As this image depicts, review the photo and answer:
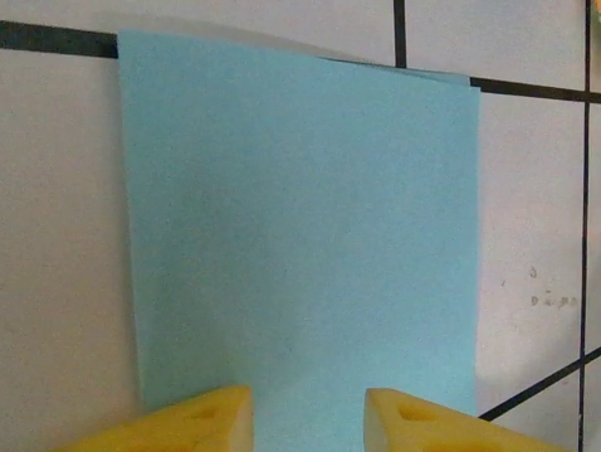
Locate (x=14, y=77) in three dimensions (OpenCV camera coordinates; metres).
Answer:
(-0.042, -0.022, 0.072)

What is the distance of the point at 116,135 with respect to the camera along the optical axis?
3.21 inches

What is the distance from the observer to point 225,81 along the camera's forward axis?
0.093 metres

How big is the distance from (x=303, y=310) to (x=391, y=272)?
0.028m

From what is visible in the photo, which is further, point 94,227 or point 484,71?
point 484,71

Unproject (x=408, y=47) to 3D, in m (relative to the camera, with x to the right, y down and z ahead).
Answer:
(0.026, -0.044, 0.122)

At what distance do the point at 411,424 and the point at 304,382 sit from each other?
0.038 m

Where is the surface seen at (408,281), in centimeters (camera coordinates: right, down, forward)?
(2.7, 1.4, 12.7)

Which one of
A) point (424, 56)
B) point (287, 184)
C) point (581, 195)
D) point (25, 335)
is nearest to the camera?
point (25, 335)

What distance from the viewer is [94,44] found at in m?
0.079

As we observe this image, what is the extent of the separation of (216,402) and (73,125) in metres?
0.050

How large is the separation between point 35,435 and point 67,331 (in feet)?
0.054

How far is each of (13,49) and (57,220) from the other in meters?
0.026

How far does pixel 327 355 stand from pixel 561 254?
0.357ft

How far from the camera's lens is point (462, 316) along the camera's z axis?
0.465ft

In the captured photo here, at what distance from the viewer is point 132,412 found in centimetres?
8.6

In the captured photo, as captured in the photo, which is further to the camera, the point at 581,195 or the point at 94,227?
the point at 581,195

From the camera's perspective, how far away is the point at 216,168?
0.093 m

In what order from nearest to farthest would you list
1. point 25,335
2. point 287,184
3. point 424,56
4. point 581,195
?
point 25,335 < point 287,184 < point 424,56 < point 581,195

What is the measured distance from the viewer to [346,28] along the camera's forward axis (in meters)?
0.110

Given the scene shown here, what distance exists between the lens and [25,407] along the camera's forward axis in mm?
75

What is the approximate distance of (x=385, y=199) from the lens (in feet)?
0.393
